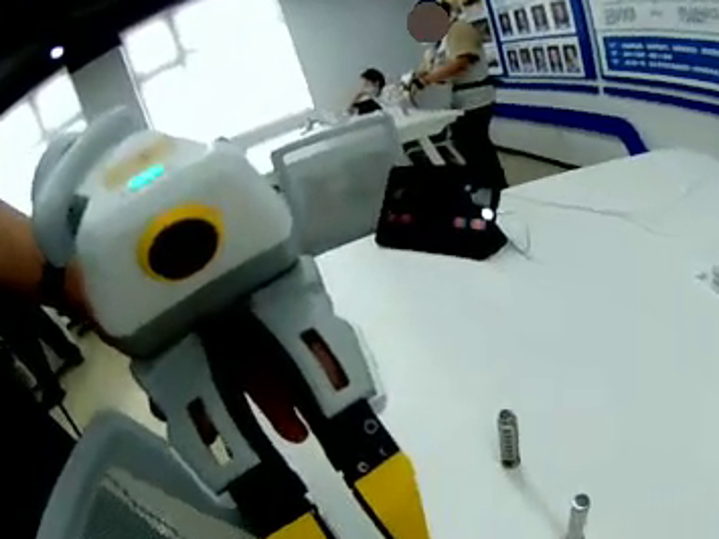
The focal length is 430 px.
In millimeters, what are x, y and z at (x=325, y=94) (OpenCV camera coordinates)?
(-387, -1877, 4264)

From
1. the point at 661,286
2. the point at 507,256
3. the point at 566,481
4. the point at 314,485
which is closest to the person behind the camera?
the point at 566,481

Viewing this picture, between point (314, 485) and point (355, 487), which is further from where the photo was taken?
point (314, 485)

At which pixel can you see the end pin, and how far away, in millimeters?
(507, 436), 280 millimeters

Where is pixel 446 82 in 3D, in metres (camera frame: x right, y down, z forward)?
(0.470, -1.115, 2.291)

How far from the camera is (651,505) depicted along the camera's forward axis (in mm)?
219

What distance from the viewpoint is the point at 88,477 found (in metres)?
0.246

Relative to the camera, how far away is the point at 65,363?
2.832m

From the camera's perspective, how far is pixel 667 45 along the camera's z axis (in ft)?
5.499

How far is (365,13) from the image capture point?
4.044 meters

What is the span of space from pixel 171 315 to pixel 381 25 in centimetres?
483.4

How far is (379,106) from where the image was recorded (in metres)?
2.974

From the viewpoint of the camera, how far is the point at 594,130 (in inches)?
102.41

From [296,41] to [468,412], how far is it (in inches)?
177.10

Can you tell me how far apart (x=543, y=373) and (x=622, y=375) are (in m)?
0.080

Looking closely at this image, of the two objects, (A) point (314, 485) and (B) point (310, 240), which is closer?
(A) point (314, 485)

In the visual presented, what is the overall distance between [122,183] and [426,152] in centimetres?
218.1

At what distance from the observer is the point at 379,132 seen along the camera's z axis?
1.463m
